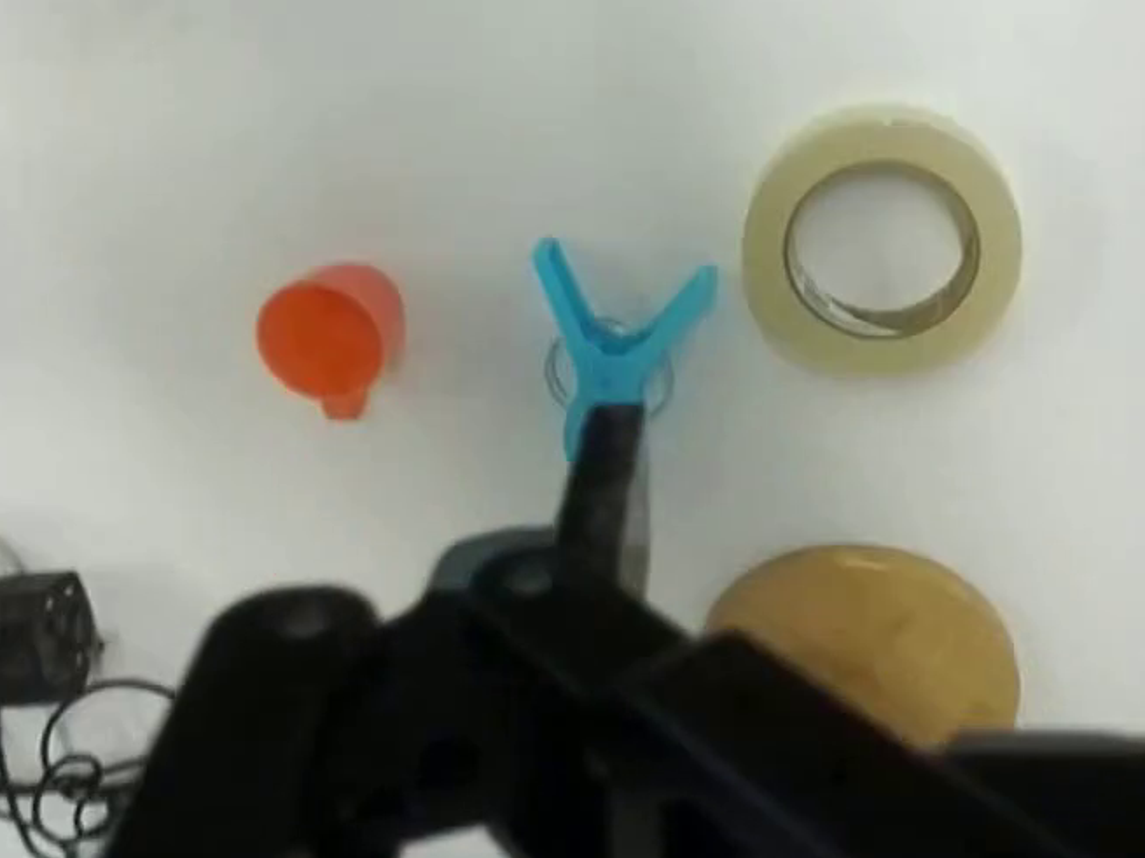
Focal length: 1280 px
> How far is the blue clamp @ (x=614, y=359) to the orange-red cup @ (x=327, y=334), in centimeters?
Around 12.4 centimeters
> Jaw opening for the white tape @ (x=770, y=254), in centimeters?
Around 11.7 centimeters
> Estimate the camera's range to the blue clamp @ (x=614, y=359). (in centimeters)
Around 56.7 centimeters
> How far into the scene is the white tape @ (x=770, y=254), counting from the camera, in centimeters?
Around 54.2 centimeters
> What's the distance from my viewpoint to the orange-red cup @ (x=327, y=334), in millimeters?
Around 555 millimeters
